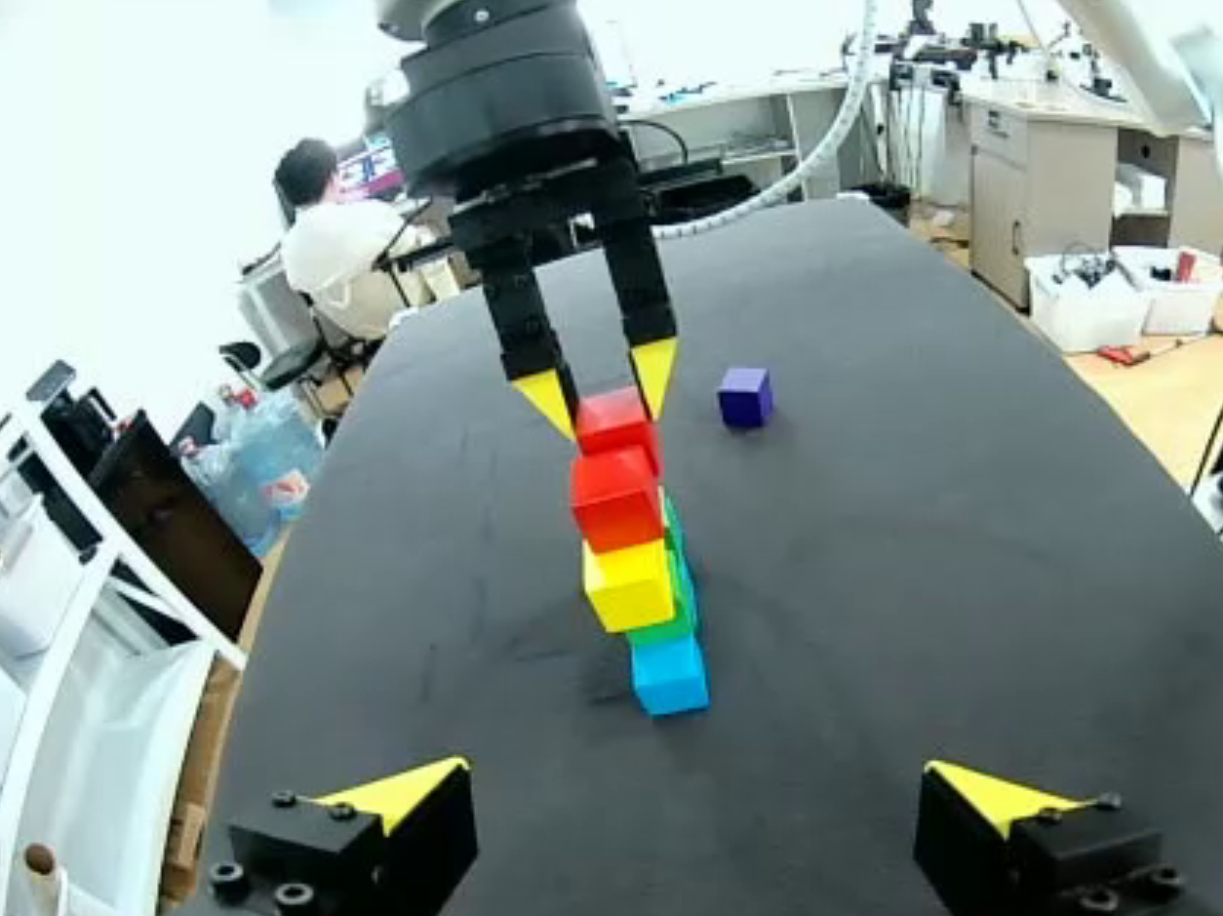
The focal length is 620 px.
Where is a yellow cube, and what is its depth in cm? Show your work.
Position in the image: (627, 583)
Opposite edges: (587, 589), (671, 583)
Apparent span = sqrt((671 - 587)^2 + (589 - 583)^2) = 84 px
True span: about 3.4 cm
Depth = focal length * true span / apparent span = 620 * 3.4 / 84 = 25.1 cm
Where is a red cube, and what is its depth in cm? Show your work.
Position in the image: (615, 481)
Opposite edges: (607, 453), (625, 545)
Apparent span = sqrt((625 - 607)^2 + (545 - 453)^2) = 94 px
True span: about 3.8 cm
Depth = focal length * true span / apparent span = 620 * 3.8 / 94 = 25.1 cm
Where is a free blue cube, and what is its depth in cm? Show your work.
Position in the image: (668, 671)
Opposite edges: (632, 683), (705, 671)
Apparent span = sqrt((705 - 632)^2 + (683 - 671)^2) = 74 px
True span: about 3.4 cm
Depth = focal length * true span / apparent span = 620 * 3.4 / 74 = 28.5 cm
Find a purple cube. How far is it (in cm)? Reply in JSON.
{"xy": [744, 393], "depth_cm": 41.6}
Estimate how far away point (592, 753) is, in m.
0.29
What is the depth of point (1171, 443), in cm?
133.3
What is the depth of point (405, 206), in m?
2.05
